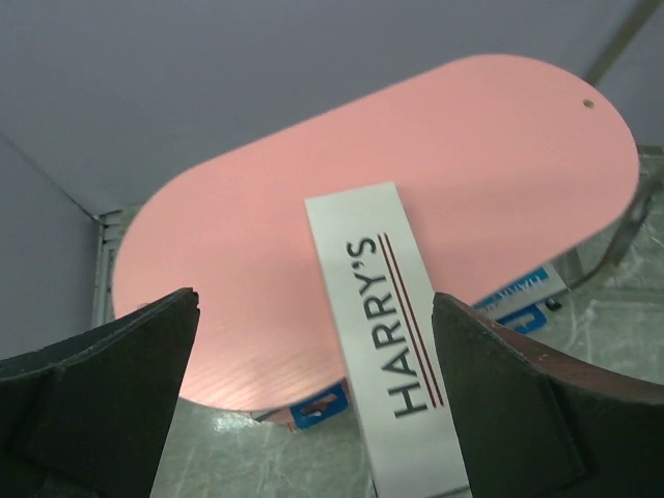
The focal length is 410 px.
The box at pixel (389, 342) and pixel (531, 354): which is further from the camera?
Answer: The box at pixel (389, 342).
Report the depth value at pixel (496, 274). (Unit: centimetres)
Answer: 25.7cm.
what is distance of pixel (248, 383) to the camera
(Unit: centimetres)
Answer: 22.9cm.
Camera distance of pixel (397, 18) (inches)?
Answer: 18.0in.
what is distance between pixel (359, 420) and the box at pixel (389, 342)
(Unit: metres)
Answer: 0.041m.
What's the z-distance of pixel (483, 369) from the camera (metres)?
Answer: 0.098m.
